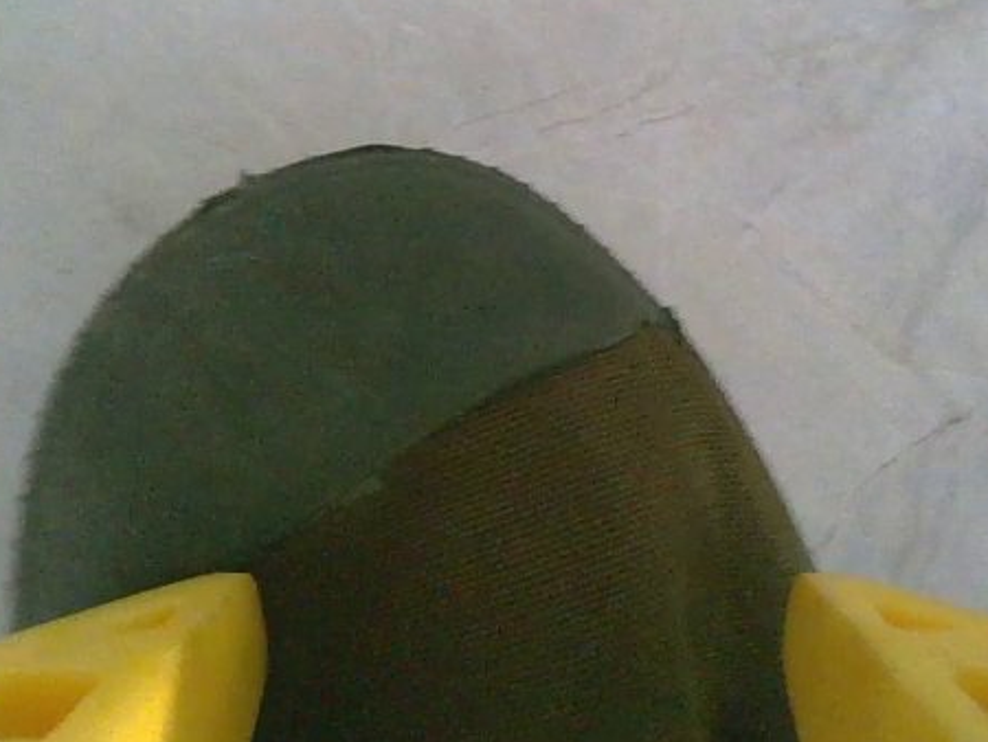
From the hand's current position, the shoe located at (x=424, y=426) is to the left.
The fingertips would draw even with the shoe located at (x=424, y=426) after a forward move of 1.0 centimetres.
